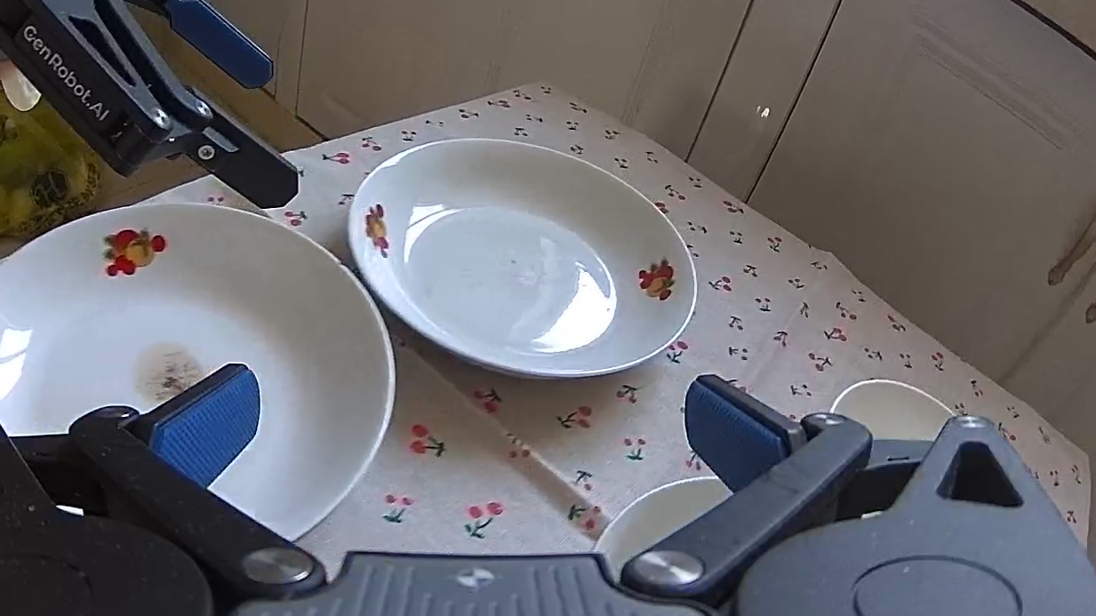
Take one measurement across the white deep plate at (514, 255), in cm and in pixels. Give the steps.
Actual span ≈ 17.7 cm
Opposite edges: (352, 205), (691, 312)
Span in the image = √((691 - 352)² + (312 - 205)²) = 355 px
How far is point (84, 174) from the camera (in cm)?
102.5
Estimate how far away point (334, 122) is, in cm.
120.2
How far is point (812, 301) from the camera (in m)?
0.384
